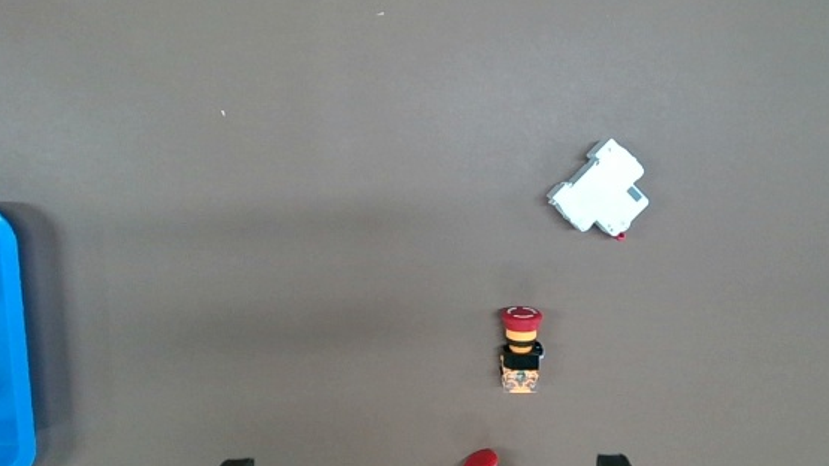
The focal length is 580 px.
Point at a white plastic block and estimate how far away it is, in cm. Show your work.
Location: (602, 197)
Endpoints: (573, 225), (636, 162)
Size in pixels = √((636 - 573)² + (225 - 162)²) = 89 px
Actual size ≈ 7.8 cm
Depth = focal length · actual size / size in pixels = 580 · 7.8 / 89 = 50.8 cm
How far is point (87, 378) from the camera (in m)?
0.558
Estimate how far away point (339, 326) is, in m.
0.558
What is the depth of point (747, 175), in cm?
54.8
